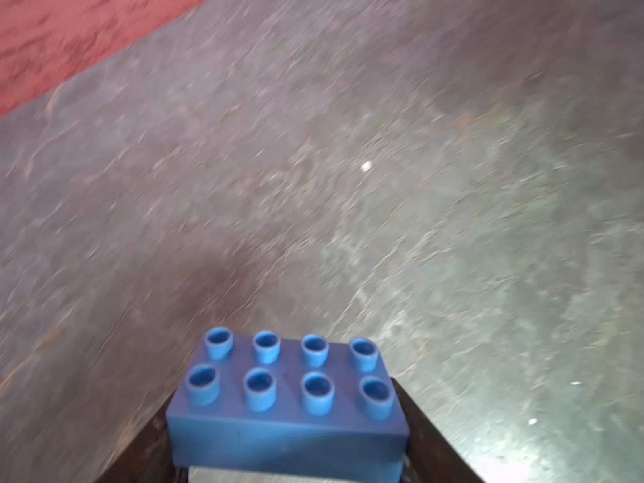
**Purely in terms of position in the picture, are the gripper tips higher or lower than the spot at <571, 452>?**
higher

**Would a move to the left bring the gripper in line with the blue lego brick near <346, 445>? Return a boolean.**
false

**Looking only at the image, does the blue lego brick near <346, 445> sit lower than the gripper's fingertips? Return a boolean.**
true

